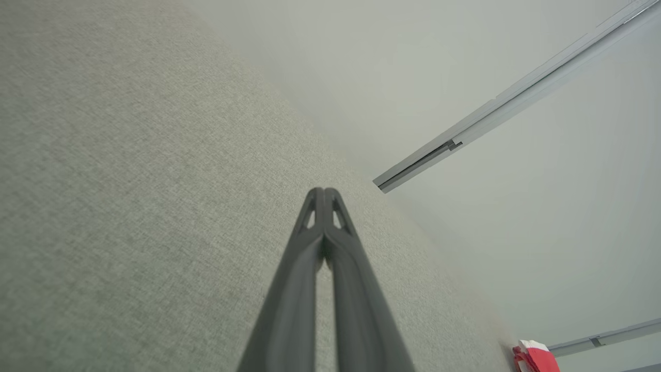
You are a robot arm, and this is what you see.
- the garment at pixel x=534, y=356 z distance from camera (cm): 41
- the surface at x=264, y=128 z distance from camera (cm): 28
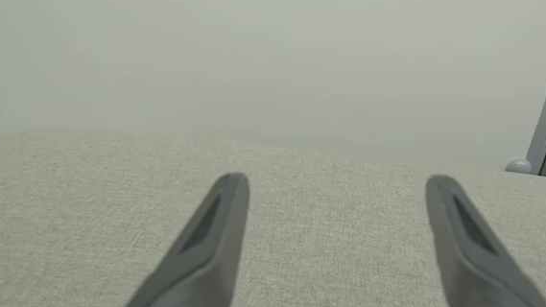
- the surface at x=466, y=100 z distance from camera (cm): 66
- the surface at x=319, y=112 z distance from camera (cm): 72
